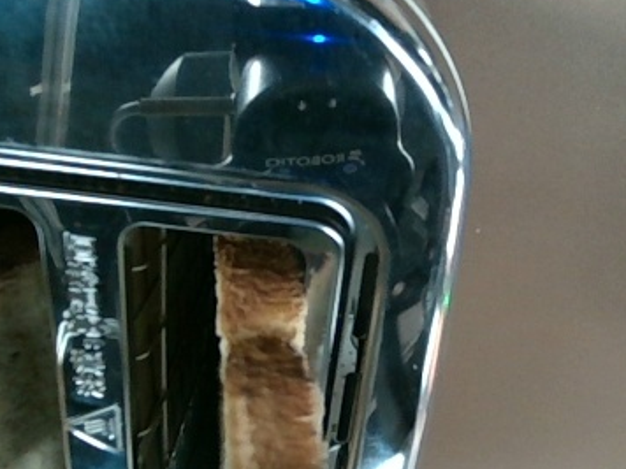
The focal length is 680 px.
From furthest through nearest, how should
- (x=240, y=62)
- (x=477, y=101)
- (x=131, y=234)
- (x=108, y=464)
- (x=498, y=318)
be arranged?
(x=498, y=318), (x=477, y=101), (x=108, y=464), (x=131, y=234), (x=240, y=62)

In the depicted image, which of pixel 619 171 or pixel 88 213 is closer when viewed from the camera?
pixel 88 213

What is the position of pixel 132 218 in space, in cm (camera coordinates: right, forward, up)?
(-3.4, 13.2, 0.3)

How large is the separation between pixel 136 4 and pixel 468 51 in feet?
0.674

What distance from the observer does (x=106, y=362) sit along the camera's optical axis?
5.86 inches

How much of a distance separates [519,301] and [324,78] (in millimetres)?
258

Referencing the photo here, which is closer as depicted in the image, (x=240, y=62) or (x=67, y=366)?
(x=240, y=62)

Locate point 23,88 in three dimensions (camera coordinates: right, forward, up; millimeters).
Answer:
(-49, 121, 25)

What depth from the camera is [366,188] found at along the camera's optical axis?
0.414 feet

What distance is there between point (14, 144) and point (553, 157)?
0.247 metres

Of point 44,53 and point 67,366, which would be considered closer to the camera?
point 44,53

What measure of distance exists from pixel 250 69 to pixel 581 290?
10.77 inches

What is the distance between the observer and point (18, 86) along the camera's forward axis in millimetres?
121

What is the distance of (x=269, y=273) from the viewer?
137 mm

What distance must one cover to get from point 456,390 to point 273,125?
0.944 feet

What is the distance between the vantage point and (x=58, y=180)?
5.04 inches

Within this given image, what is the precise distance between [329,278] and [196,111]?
0.041m

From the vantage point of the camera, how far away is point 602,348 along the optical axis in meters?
0.355

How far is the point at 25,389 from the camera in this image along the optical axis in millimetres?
175

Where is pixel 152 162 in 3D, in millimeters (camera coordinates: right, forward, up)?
(-28, 125, 13)

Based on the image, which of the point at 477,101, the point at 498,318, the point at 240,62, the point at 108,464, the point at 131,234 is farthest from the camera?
the point at 498,318

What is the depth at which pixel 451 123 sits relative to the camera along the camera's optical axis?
12.2 centimetres

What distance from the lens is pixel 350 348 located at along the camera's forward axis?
14.3cm
